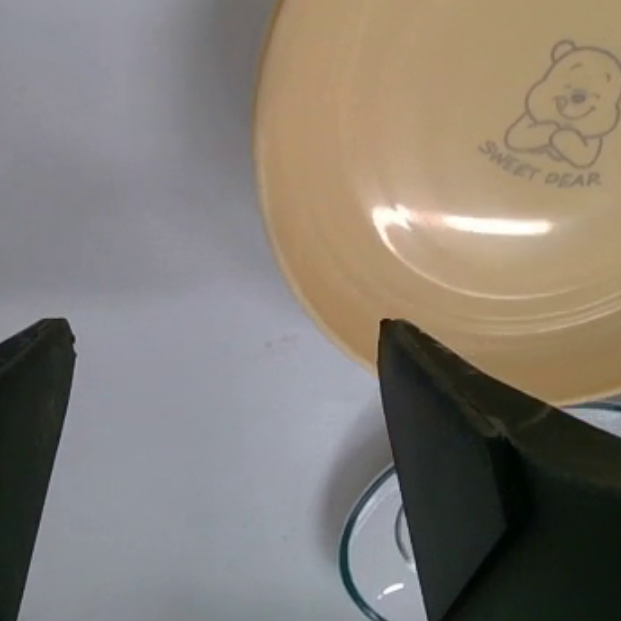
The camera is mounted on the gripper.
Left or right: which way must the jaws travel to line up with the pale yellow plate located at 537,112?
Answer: Right!
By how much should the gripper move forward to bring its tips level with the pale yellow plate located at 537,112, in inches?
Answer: It's 3.6 in.
